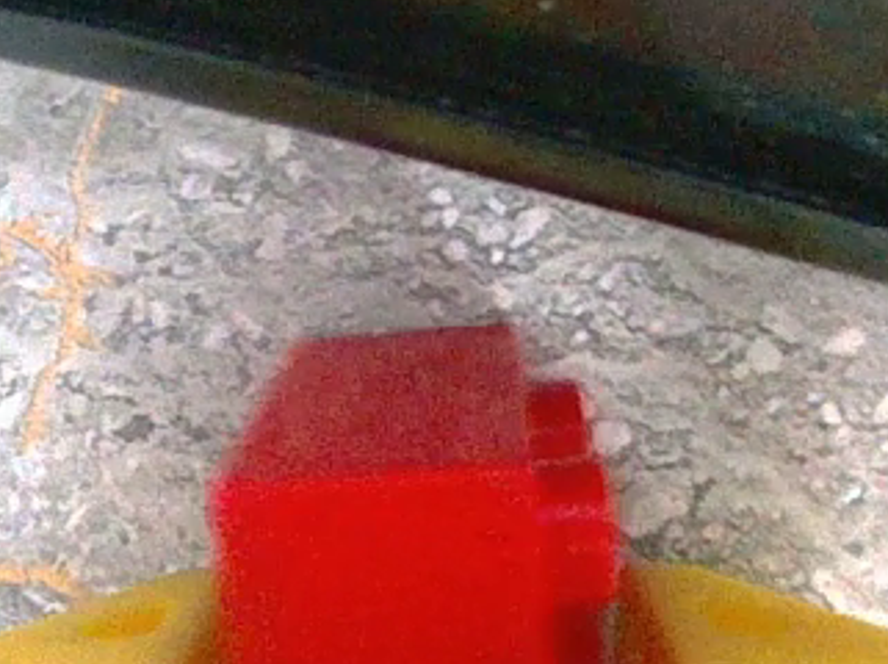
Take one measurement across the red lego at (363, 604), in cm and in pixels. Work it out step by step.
Actual span ≈ 2.8 cm
Endpoints: (223, 606), (610, 602)
Span in the image = √((610 − 223)² + (606 − 602)²) = 387 px
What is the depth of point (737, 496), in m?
0.094
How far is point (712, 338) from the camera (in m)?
0.091
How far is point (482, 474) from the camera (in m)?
0.068
